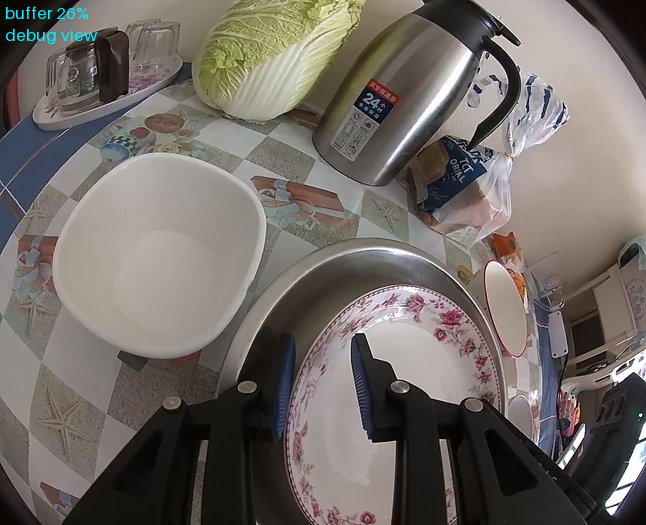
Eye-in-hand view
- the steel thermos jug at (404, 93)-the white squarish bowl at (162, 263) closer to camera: white squarish bowl
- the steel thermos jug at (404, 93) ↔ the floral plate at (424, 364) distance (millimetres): 243
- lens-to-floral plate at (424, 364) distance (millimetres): 166
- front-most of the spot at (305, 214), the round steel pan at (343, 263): round steel pan at (343, 263)
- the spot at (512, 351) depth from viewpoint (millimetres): 188
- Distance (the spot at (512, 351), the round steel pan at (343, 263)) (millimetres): 204
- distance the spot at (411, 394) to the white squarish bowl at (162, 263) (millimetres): 167
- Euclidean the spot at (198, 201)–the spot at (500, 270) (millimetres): 313
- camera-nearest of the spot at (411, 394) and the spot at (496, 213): spot at (411, 394)
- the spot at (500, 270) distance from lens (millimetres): 242
